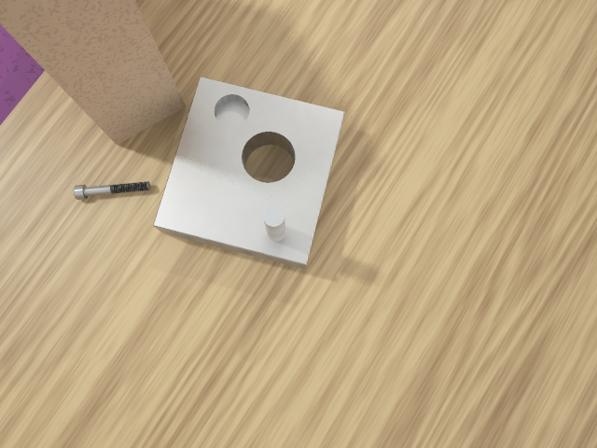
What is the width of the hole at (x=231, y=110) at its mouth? 1.8 cm.
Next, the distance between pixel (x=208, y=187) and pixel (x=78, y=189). 7.1 cm.
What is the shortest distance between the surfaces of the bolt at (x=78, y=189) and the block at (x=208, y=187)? 1.2 cm.
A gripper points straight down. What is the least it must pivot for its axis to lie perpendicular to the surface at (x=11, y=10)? 90°.
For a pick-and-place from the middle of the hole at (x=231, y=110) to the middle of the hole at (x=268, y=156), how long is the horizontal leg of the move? 3.1 cm.
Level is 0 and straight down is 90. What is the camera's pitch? 79°.
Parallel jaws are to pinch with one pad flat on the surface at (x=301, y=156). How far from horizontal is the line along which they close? 90°.
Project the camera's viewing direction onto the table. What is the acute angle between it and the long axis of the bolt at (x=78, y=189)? 80°.
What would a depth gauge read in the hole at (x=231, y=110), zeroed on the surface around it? 0.7 cm.
